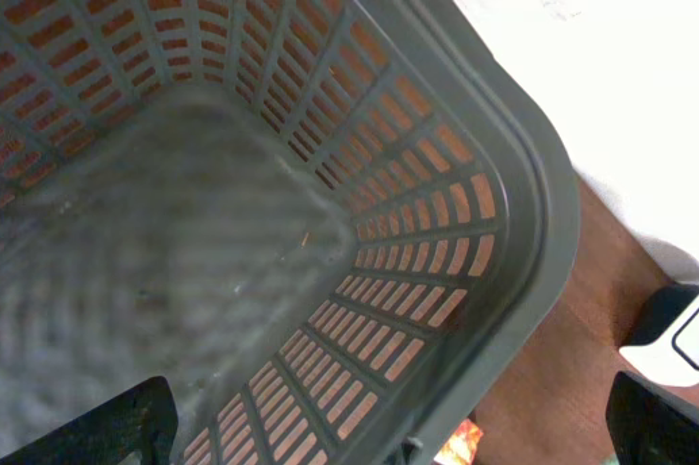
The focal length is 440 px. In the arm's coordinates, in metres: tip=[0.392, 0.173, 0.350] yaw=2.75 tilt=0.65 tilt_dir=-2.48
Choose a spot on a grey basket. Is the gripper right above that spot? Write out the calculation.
Grey basket: pixel (290, 243)
Spot straight below the gripper: (267, 312)
Gap right in the image ≈ 0.019 m
Gap up in the image ≈ 0.065 m
Image right, in the arm's axes = (cos(yaw), sin(yaw)) = (cos(2.75), sin(2.75)) = (-0.924, 0.382)
Image up, in the arm's axes = (-sin(yaw), cos(yaw)) = (-0.382, -0.924)
Move = gap right × image right + gap up × image up = 0.019 × (-0.924, 0.382) + 0.065 × (-0.382, -0.924) = (-0.042, -0.053) m
Goal = tip + move = (0.392, 0.173) + (-0.042, -0.053) = (0.350, 0.120) m
Length of the move = √((-0.042)² + (-0.053)²) = 0.068 m
Lined up (within 0.02 m)? 0.068 ≥ 0.02, so no
